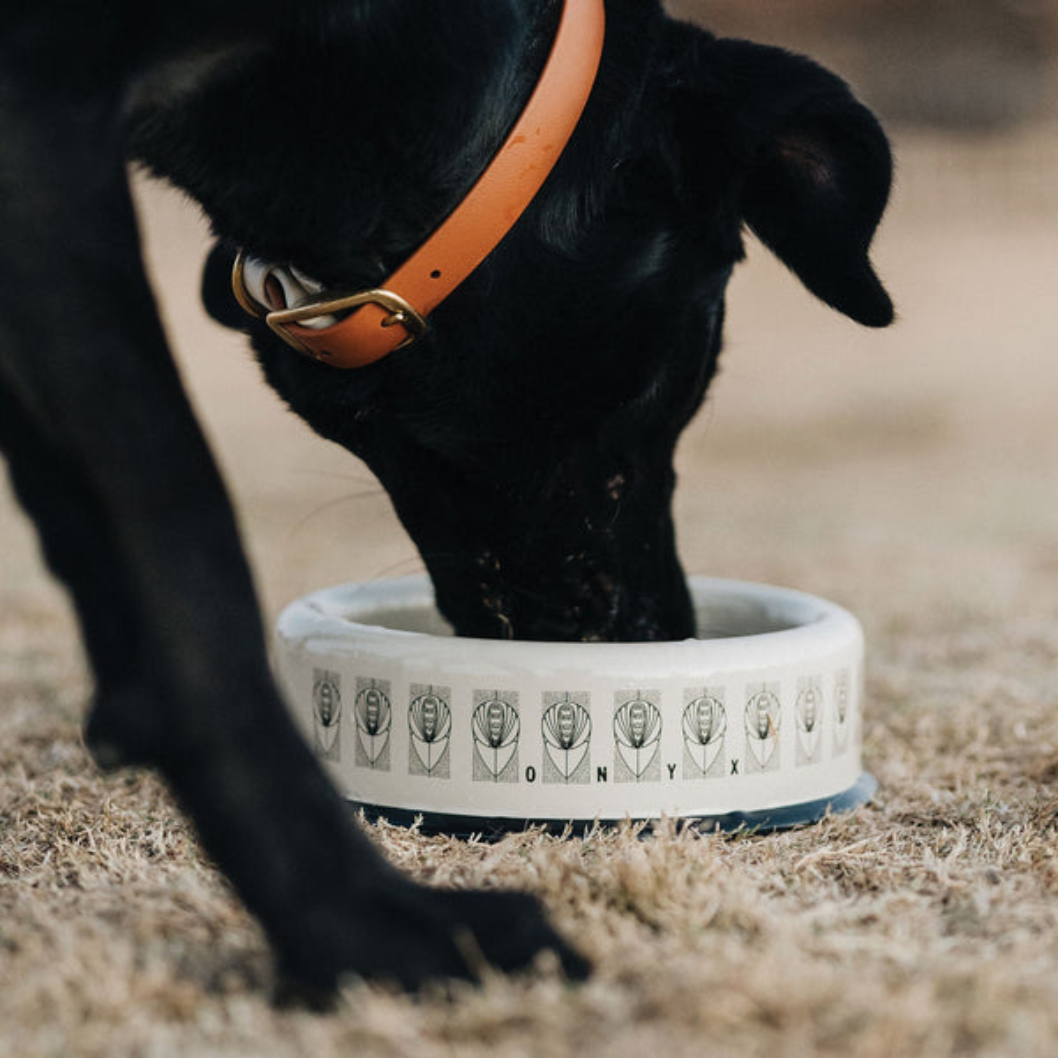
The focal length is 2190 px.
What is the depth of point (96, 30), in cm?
59.6
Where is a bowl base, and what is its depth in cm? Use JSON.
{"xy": [588, 826], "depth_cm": 71.3}
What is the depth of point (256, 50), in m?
0.652
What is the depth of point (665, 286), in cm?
73.4
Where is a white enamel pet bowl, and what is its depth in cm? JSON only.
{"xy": [579, 715], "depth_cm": 71.1}
